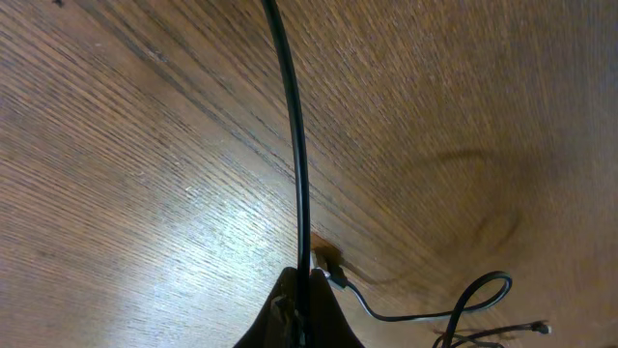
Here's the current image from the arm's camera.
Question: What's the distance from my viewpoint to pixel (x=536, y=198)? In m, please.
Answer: Maybe 0.203 m.

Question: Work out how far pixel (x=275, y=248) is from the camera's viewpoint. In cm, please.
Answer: Looks like 16.9 cm.

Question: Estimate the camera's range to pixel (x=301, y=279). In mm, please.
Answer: The camera is 83 mm from pixel (x=301, y=279).

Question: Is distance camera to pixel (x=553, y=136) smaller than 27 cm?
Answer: Yes

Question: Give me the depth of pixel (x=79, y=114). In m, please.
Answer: It's roughly 0.104 m from the lens.

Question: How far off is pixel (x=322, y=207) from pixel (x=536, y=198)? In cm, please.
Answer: Looks like 14.8 cm.

